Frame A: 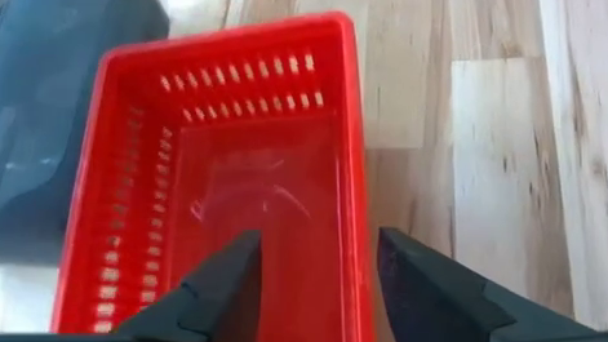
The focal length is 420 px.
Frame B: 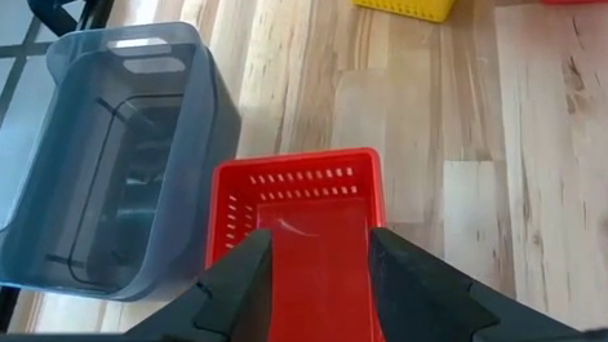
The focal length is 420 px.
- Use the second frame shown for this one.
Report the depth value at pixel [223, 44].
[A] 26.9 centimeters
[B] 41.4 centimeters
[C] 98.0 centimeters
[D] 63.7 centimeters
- B
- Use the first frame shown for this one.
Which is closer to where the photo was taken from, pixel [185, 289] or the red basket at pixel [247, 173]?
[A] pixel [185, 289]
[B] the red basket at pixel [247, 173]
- A
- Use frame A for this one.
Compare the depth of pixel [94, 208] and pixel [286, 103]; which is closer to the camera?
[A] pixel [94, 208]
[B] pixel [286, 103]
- A
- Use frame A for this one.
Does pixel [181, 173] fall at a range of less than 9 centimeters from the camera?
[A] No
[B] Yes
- A
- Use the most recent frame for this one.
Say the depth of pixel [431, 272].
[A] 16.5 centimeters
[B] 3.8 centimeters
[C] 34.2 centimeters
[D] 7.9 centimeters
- D
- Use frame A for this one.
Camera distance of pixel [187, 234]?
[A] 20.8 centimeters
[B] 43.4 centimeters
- A
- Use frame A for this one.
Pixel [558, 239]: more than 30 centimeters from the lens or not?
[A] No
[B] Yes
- A
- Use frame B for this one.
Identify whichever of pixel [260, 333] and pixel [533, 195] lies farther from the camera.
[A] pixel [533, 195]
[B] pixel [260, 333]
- A
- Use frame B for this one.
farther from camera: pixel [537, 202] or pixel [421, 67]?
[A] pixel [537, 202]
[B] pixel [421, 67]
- B
